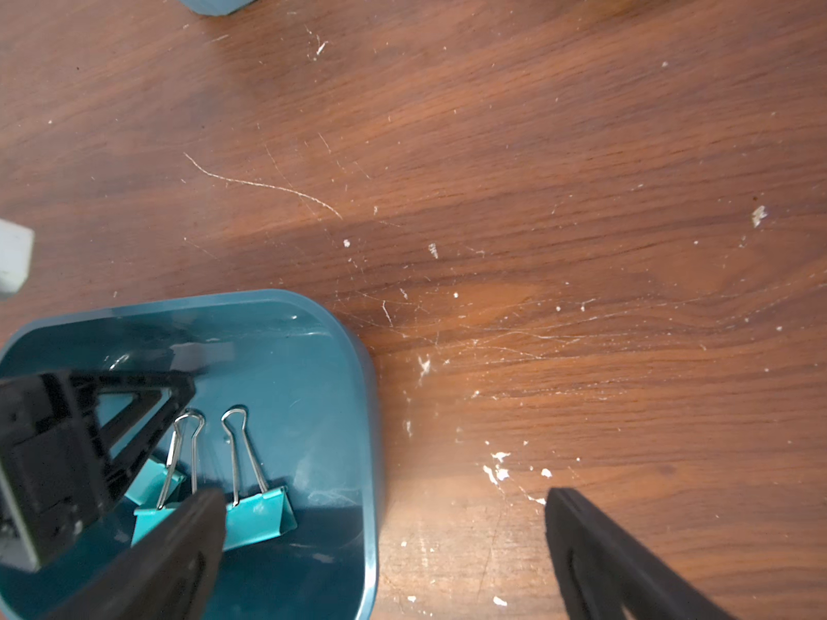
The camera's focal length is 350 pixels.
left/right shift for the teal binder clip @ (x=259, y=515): left 7.1 cm
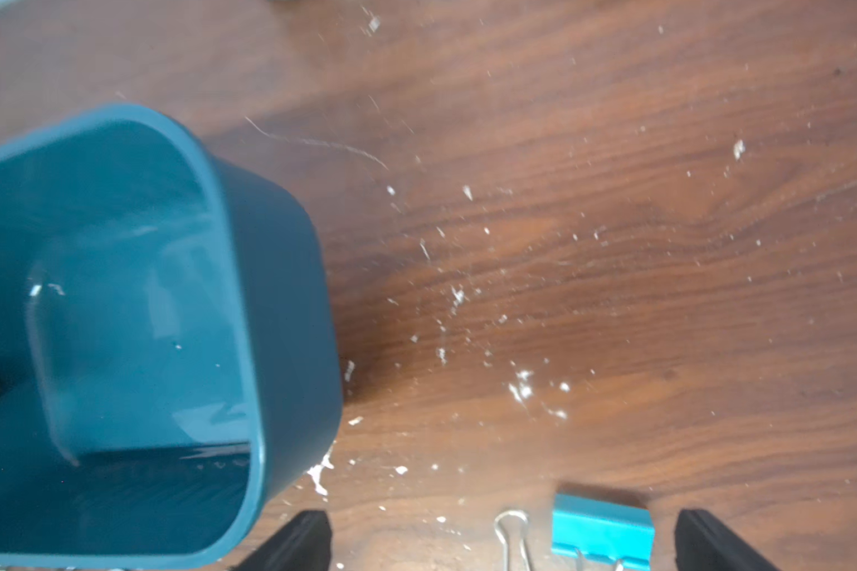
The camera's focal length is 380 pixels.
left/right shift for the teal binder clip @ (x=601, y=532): right 6.0 cm
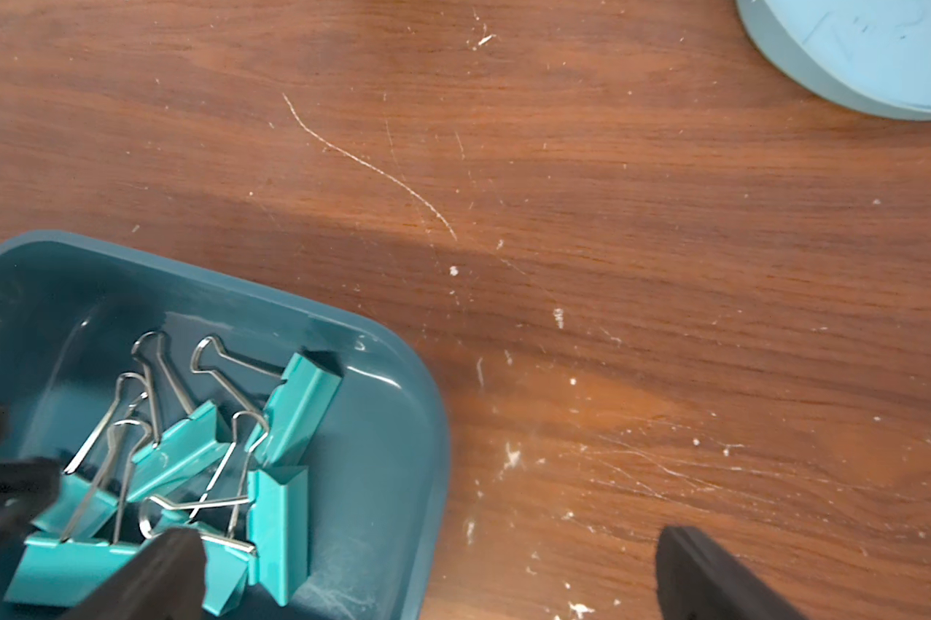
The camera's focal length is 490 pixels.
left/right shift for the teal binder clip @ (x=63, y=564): left 16.4 cm
